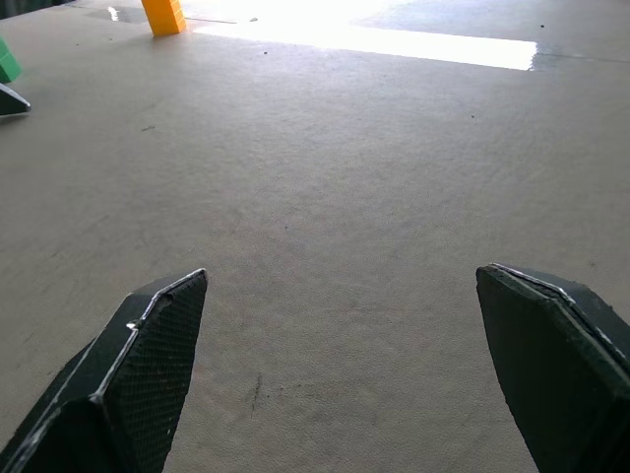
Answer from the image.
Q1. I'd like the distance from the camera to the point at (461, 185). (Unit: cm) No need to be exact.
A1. approximately 17 centimeters

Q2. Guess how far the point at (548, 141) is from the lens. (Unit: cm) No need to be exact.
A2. approximately 19 centimeters

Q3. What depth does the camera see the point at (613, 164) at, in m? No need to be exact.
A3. approximately 0.17 meters

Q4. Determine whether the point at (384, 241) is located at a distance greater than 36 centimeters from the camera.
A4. nope

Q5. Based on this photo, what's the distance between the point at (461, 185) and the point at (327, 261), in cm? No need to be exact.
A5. approximately 7 centimeters

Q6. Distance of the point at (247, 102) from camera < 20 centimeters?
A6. nope

